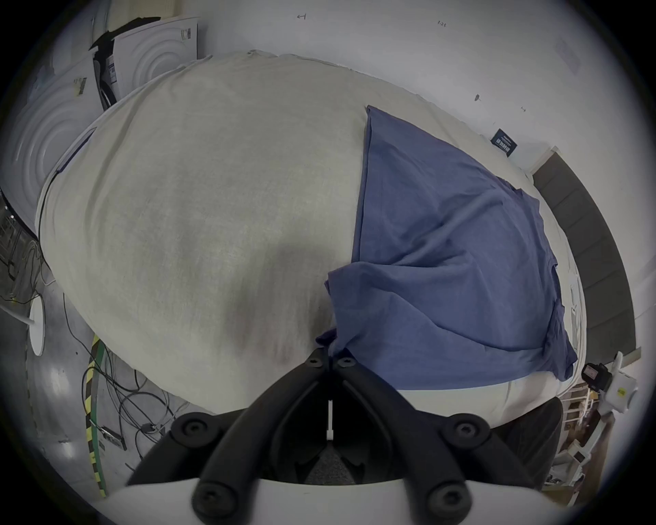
Tell me the distance from the viewpoint to the surface at [485, 281].
19.3 cm
How far is the surface at [438, 408] from me, looking through this camera?
13.2 cm
Let me know the depth of the surface at [311, 237].
16.3 cm
